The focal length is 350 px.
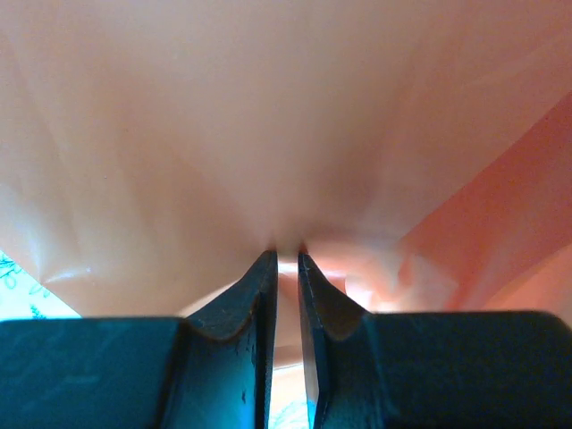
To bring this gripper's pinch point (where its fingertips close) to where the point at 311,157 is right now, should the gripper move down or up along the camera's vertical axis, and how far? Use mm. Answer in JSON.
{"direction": "up", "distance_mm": 38}

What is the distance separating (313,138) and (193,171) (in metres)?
0.040

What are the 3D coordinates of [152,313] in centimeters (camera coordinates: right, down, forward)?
(-5.2, 3.9, 14.0)

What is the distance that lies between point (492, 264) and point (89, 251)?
0.517ft

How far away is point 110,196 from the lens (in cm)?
10.9

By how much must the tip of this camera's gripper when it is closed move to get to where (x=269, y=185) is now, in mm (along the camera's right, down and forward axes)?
(-6, -29, -29)

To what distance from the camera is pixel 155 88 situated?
0.324ft

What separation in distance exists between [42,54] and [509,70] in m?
0.135

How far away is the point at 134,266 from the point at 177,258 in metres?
0.015

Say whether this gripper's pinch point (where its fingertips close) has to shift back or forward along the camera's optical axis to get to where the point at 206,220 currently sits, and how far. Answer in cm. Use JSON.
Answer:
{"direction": "back", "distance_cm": 2.6}

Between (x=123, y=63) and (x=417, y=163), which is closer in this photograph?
(x=123, y=63)

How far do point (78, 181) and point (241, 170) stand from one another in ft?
0.162

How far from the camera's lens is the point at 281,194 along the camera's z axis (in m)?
0.122

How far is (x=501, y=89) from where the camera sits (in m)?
0.113

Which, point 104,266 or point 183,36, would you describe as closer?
point 183,36

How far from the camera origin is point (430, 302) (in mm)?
160

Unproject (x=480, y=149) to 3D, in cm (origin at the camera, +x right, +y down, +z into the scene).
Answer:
(7.0, -2.3, 12.3)

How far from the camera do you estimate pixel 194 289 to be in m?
0.139

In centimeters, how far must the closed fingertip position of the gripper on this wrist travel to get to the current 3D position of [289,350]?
5.3

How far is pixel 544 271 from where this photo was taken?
149 mm

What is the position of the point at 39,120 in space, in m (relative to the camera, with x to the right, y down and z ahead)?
(-0.065, -0.026, 0.093)

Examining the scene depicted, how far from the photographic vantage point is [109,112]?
0.098m

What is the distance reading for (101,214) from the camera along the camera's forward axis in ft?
0.366

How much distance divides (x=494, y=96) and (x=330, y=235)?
2.86 inches
